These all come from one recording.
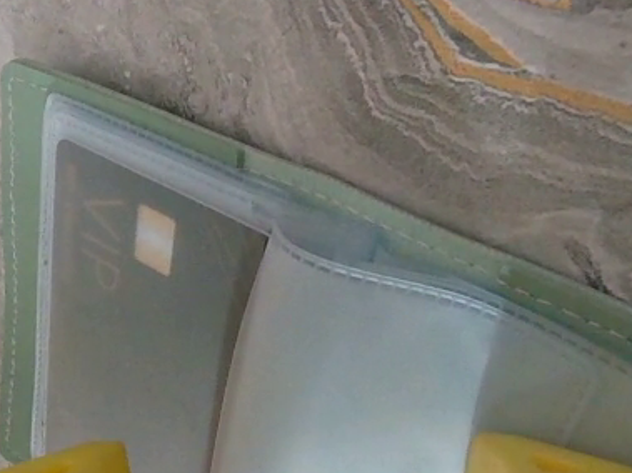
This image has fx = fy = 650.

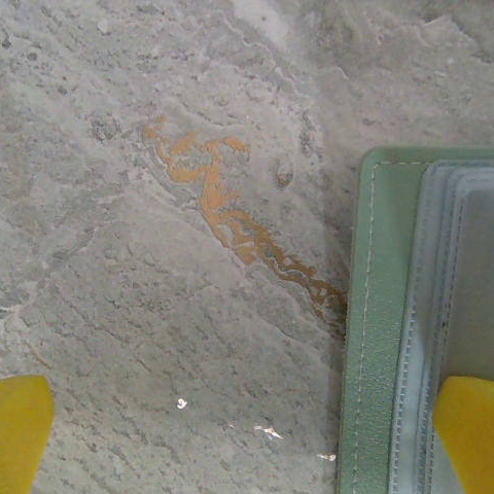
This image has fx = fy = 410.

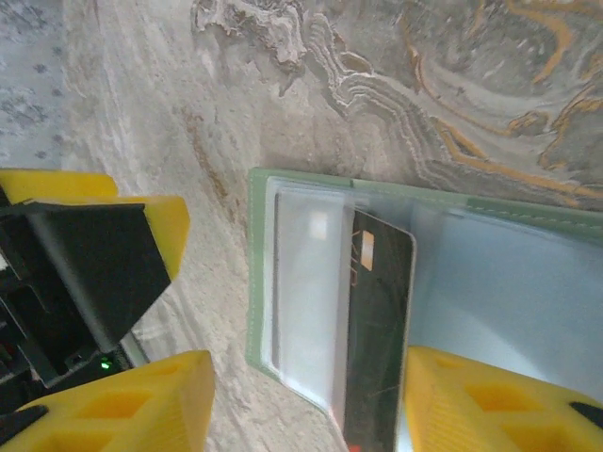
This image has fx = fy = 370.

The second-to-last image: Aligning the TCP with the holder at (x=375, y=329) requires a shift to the right.
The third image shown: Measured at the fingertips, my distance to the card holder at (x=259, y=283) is 10.3 centimetres.
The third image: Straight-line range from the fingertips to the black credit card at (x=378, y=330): 3.8 centimetres.
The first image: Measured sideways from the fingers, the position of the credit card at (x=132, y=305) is 3.1 centimetres left.
